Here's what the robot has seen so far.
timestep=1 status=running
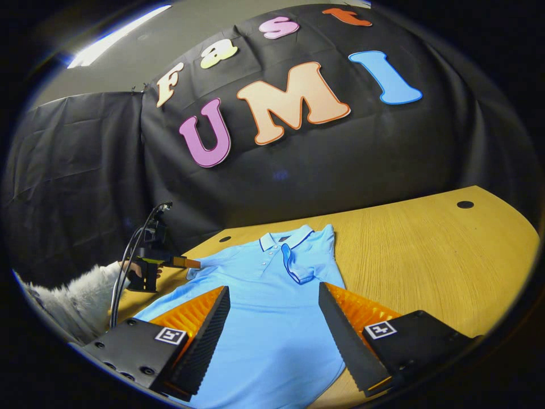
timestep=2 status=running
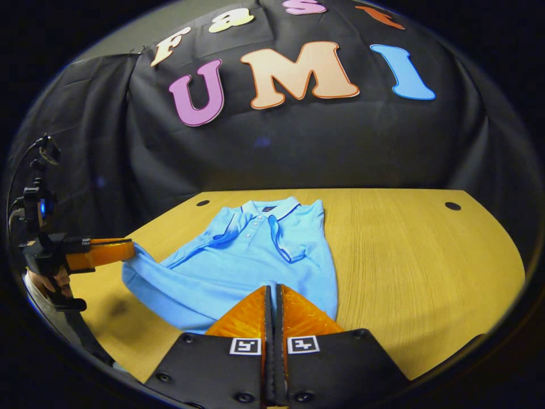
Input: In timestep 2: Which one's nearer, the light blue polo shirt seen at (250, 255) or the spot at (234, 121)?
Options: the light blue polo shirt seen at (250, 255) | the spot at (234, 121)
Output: the light blue polo shirt seen at (250, 255)
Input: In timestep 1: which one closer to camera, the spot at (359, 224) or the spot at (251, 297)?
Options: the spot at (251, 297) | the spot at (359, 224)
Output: the spot at (251, 297)
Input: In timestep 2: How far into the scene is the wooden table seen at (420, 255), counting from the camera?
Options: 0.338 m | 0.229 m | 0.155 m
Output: 0.229 m
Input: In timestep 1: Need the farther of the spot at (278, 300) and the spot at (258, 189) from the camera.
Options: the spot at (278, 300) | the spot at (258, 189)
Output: the spot at (258, 189)
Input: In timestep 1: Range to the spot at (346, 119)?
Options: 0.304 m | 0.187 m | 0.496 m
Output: 0.496 m
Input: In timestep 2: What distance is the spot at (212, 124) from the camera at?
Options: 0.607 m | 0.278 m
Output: 0.607 m
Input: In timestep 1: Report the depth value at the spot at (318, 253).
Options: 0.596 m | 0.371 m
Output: 0.371 m
